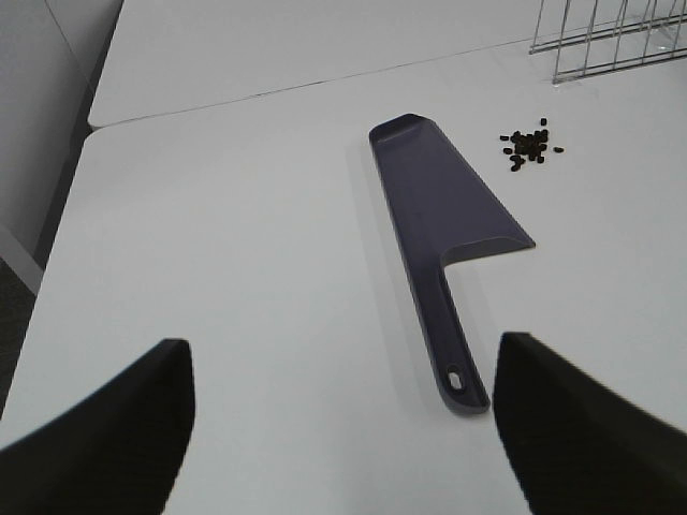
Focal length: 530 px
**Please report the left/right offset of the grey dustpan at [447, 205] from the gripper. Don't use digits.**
Right ten centimetres

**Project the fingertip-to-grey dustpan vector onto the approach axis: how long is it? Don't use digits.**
Thirty-six centimetres

